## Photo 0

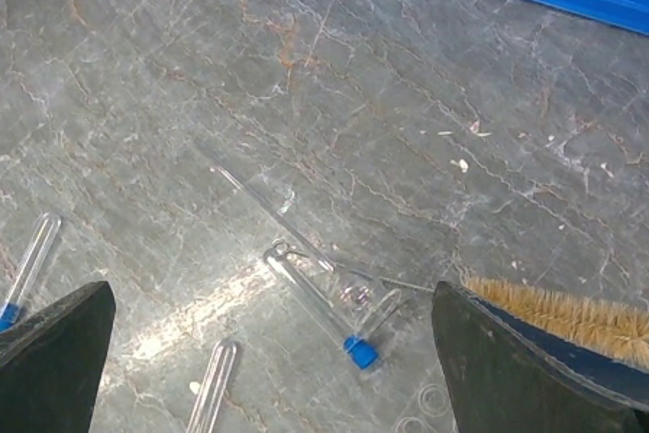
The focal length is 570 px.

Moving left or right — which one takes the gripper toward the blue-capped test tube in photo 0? Left
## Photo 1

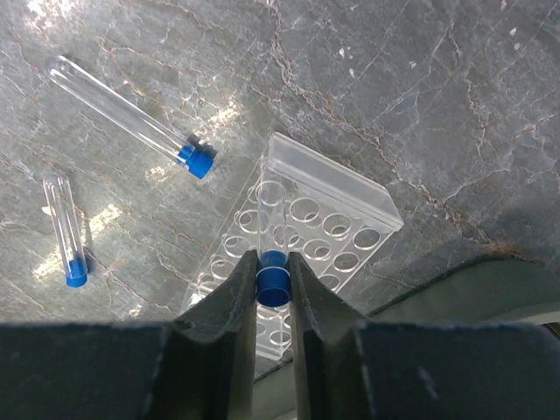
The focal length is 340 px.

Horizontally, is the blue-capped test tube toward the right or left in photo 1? Left
